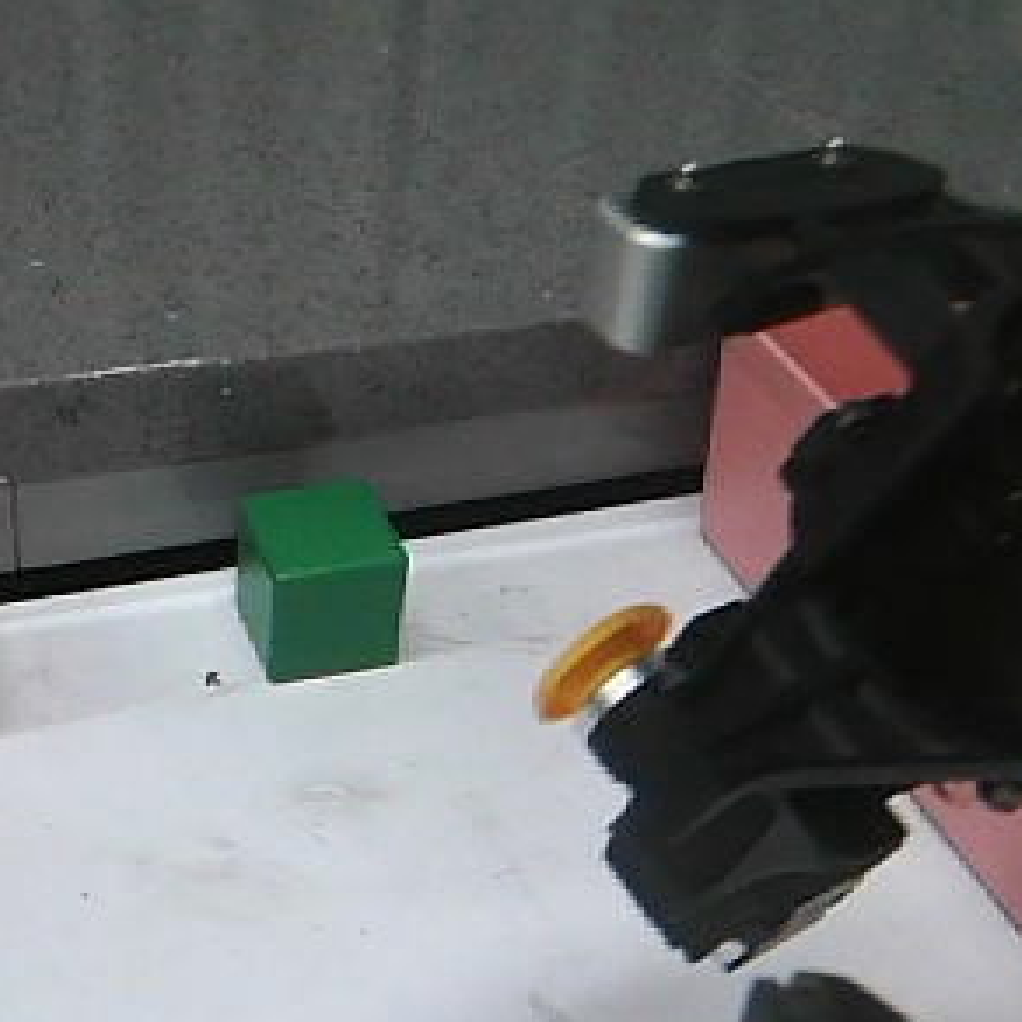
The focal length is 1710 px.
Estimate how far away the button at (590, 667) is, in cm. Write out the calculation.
Actual size ≈ 3.5 cm
Endpoints: (538, 713), (662, 605)
Apparent size = √((662 - 538)² + (713 - 605)²) = 164 px
Depth = focal length · actual size / apparent size = 1710 · 3.5 / 164 = 36.5 cm
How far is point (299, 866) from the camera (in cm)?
54.2
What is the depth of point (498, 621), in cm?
63.5
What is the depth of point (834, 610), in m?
0.305
